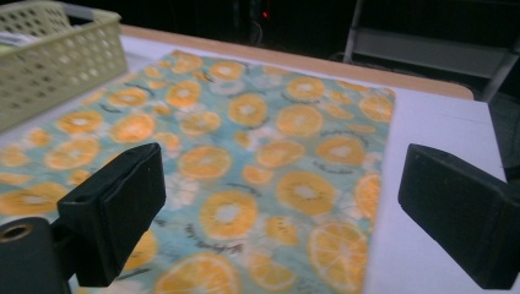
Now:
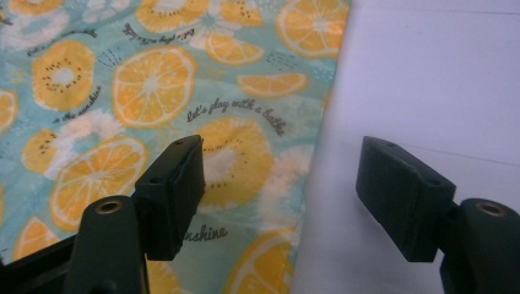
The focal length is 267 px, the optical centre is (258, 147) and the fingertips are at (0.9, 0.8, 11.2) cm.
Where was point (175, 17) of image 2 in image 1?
[308, 94]
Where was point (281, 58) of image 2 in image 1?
[362, 119]
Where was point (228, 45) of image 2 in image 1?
[337, 110]
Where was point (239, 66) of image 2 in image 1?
[343, 119]
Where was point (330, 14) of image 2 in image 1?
[385, 105]
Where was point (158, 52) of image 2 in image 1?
[301, 107]
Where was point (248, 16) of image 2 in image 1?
[344, 100]
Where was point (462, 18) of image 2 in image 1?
[449, 119]
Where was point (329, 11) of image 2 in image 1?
[384, 104]
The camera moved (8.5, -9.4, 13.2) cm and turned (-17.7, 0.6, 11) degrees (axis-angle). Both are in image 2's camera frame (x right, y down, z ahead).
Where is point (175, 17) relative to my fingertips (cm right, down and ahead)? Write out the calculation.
In image 1: (308, 94)
Lens distortion: small
Without the rotation = (308, 94) rotated by (17.7, -0.6, -11) degrees = (290, -10)
Disparity in x = 290 − 175 = 115 px
Pixels from centre = 290 − 258 = 32 px
Depth = (focal length × move right − pixels from centre × move ahead) ÷ disparity = (267 × 8.5 − 32 × 13.2) ÷ 115 = (2269.5 − 422.4) ÷ 115 = 1847.1 ÷ 115 = 16.1 cm
Right of the camera = (x − centre x) × depth ÷ focal length = (175 − 258) × 16.1 ÷ 267 = -5.0 cm
Down from the camera = (y − centre y) × depth ÷ focal length = (17 − 147) × 16.1 ÷ 267 = -7.8 cm
Offset = (right, down, depth) − fingertips = (-5.0, -7.8, 16.1) − (0.9, 0.8, 11.2) = (-5.9, -8.6, 4.9) cm
Between the fingers? no
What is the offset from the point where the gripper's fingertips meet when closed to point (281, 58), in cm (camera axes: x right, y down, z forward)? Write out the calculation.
In image 1: (362, 119)
Lens distortion: small
Without the rotation = (362, 119) rotated by (17.7, -0.6, -11) degrees = (352, 9)
Disparity in x = 352 − 281 = 71 px
Pixels from centre = 352 − 258 = 94 px
Depth = (focal length × move right − pixels from centre × move ahead) ÷ disparity = (267 × 8.5 − 94 × 13.2) ÷ 71 = (2269.5 − 1240.8) ÷ 71 = 1028.7 ÷ 71 = 14.5 cm
Right of the camera = (x − centre x) × depth ÷ focal length = (281 − 258) × 14.5 ÷ 267 = 1.2 cm
Down from the camera = (y − centre y) × depth ÷ focal length = (58 − 147) × 14.5 ÷ 267 = -4.8 cm
Offset = (right, down, depth) − fingertips = (1.2, -4.8, 14.5) − (0.9, 0.8, 11.2) = (0.3, -5.6, 3.3) cm
Between the fingers? no
